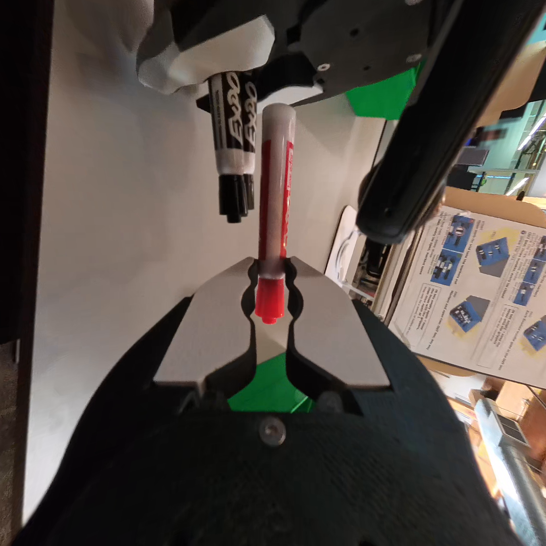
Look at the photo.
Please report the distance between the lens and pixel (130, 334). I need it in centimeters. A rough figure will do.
19 centimeters
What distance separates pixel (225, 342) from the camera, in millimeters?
76 millimeters
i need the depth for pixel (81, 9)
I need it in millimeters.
119 millimeters
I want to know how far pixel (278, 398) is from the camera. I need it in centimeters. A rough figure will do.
32 centimeters
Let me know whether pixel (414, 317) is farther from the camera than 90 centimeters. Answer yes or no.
no
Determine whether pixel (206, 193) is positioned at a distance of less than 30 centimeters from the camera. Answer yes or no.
yes
